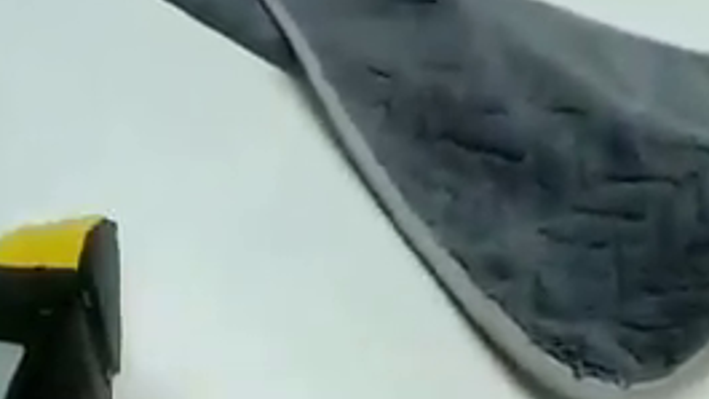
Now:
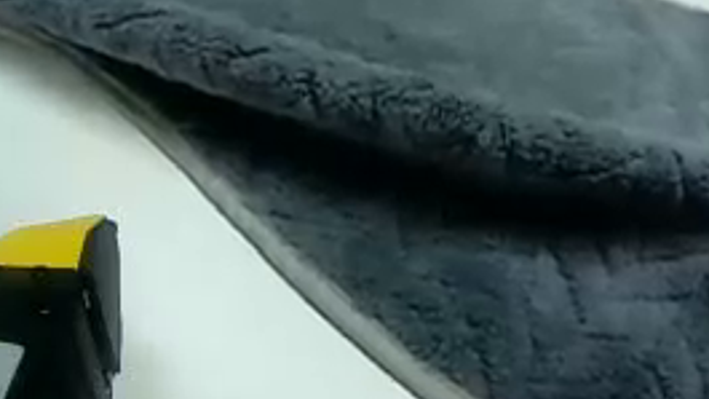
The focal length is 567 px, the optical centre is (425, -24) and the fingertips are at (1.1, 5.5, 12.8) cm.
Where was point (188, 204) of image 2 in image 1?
[181, 204]
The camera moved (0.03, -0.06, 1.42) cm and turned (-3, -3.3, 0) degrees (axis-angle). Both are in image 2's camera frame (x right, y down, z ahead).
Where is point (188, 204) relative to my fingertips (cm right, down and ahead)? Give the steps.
In image 1: (181, 204)
Lens distortion: too large to triangulate
Estimated depth ≈ 15.5 cm
Right of the camera ≈ -7.4 cm
Down from the camera ≈ 7.1 cm
From the fingertips = (right, down, depth) - fingertips = (-7.4, 7.1, 15.5) - (1.1, 5.5, 12.8) = (-8.5, 1.6, 2.7) cm
Would closing now pinch that exact spot? no
